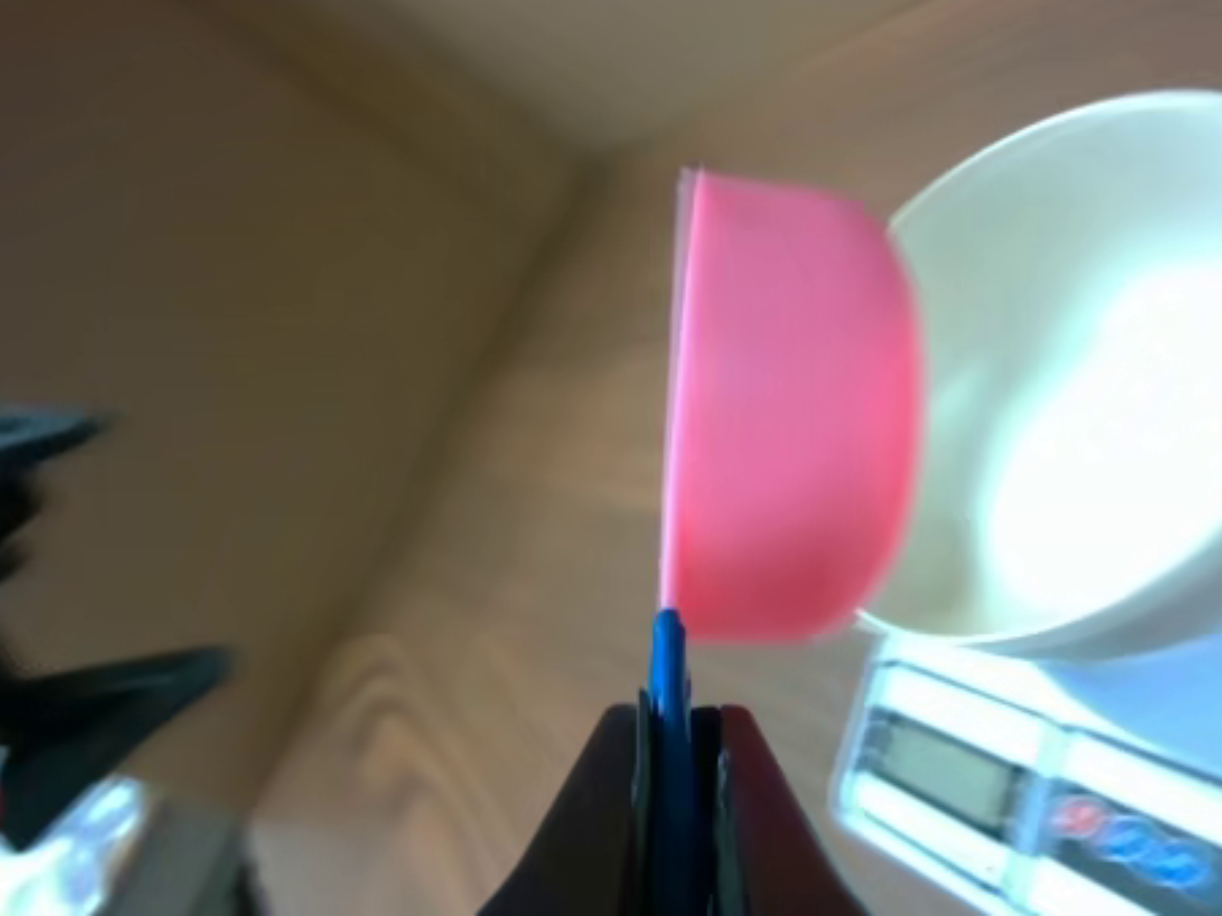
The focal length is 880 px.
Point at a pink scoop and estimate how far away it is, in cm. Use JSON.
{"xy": [795, 391], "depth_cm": 10.8}
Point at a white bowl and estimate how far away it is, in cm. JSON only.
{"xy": [1152, 247], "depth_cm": 27.3}
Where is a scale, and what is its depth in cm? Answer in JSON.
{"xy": [1188, 779], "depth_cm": 23.1}
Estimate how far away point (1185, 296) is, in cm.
27.0
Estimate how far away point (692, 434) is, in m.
0.105
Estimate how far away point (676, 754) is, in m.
0.083
